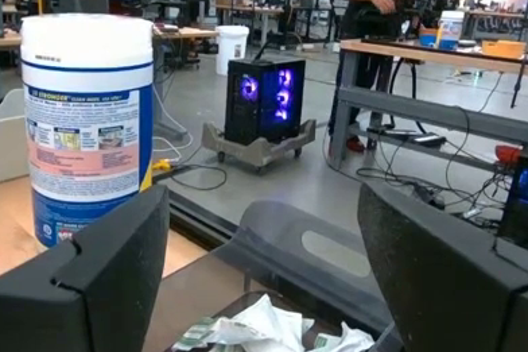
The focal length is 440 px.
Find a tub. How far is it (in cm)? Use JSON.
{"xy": [86, 126], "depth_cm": 34.7}
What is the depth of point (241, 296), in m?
0.371
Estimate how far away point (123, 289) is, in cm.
7.3
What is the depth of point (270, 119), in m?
2.509
